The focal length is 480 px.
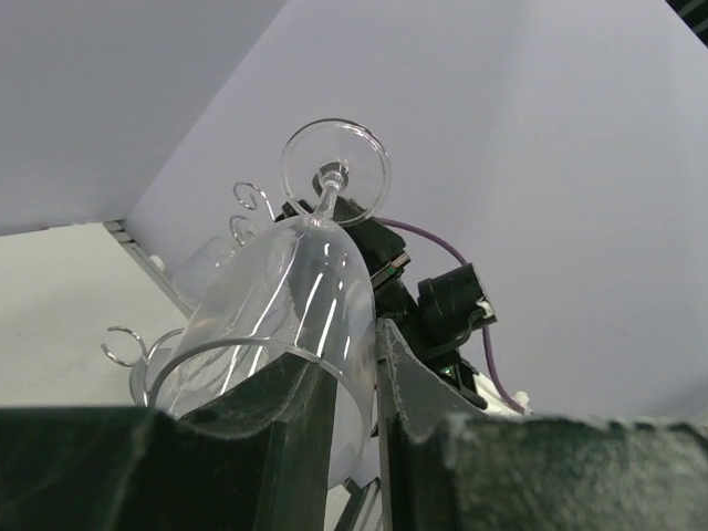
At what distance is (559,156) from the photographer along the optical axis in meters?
0.777

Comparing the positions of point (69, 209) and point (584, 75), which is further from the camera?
point (69, 209)

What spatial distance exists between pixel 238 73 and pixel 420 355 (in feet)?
2.247

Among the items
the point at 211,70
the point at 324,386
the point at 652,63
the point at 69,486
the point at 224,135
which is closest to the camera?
the point at 69,486

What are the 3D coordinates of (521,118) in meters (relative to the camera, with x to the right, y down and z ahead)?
(0.277, -0.242, 0.779)

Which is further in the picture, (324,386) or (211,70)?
(211,70)

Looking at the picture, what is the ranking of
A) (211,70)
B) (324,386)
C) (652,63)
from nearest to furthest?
(324,386)
(652,63)
(211,70)

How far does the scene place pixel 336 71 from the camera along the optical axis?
835mm

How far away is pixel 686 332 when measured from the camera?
2.574ft

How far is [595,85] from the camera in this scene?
74.2cm

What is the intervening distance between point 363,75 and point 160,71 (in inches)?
12.75

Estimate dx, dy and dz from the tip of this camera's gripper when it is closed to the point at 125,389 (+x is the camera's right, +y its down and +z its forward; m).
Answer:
(-0.336, 0.164, 0.562)

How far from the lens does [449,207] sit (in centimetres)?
83.7

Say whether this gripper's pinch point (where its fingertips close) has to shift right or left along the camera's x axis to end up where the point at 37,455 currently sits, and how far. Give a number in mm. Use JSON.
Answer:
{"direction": "left", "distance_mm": 22}

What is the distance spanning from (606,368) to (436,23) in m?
0.662

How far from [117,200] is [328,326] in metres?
0.929

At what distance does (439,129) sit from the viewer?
2.670 feet

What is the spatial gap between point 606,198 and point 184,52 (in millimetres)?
715

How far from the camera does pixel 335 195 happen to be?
0.288 metres

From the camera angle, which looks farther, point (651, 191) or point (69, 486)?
point (651, 191)

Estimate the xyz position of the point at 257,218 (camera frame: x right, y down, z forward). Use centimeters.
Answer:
(-18.5, -9.0, 93.0)

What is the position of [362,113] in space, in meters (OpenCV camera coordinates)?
(0.016, -0.266, 0.840)

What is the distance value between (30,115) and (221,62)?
323 millimetres

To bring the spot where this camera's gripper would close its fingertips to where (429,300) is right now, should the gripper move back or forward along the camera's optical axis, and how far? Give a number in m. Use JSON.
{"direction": "forward", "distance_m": 0.254}

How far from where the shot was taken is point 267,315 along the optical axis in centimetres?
13.1

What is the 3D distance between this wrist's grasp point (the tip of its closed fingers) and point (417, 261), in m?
0.724

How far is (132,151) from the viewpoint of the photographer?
33.19 inches
